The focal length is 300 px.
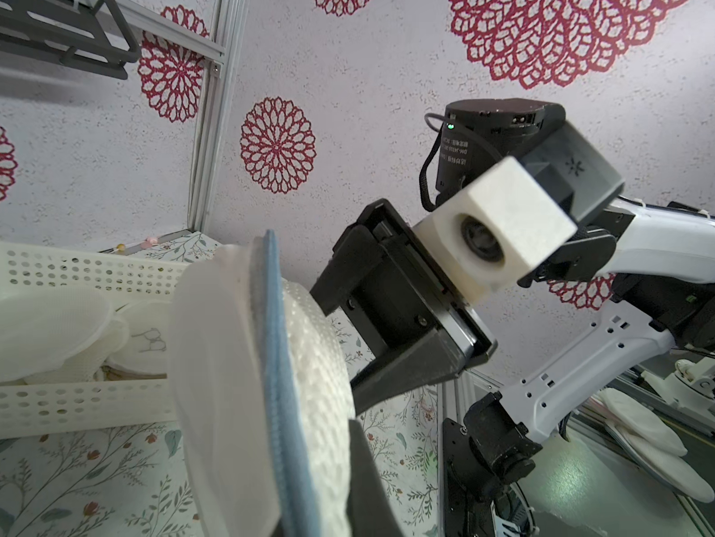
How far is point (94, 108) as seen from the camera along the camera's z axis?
490 mm

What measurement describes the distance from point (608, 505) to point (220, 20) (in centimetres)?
119.6

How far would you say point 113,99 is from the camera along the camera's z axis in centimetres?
51.3

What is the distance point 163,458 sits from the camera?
345 mm

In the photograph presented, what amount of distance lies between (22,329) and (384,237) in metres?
0.516

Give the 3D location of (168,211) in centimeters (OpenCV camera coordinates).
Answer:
(-48.2, -13.4, 73.4)

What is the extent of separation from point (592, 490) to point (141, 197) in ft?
3.540

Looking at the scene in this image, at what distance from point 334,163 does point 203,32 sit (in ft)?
1.225

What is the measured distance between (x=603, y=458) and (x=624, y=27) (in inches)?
30.95

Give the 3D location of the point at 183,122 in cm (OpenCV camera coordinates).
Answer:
(-40.4, -31.6, 67.1)

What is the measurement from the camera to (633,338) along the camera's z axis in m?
0.377

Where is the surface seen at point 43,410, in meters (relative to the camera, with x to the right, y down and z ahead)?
(-0.341, 0.144, 0.306)

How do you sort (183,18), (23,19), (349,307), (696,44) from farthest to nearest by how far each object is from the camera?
(183,18), (696,44), (23,19), (349,307)

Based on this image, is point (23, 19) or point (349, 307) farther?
point (23, 19)

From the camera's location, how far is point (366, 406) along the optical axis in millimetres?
143

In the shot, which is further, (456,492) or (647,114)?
(647,114)

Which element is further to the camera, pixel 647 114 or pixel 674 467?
pixel 674 467

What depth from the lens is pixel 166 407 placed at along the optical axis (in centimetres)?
36.8

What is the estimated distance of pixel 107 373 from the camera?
0.390 metres

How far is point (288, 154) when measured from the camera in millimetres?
721

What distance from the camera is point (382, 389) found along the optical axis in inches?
5.55

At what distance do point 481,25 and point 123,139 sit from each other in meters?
0.704

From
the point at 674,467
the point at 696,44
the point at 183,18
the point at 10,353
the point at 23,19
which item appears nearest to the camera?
the point at 23,19
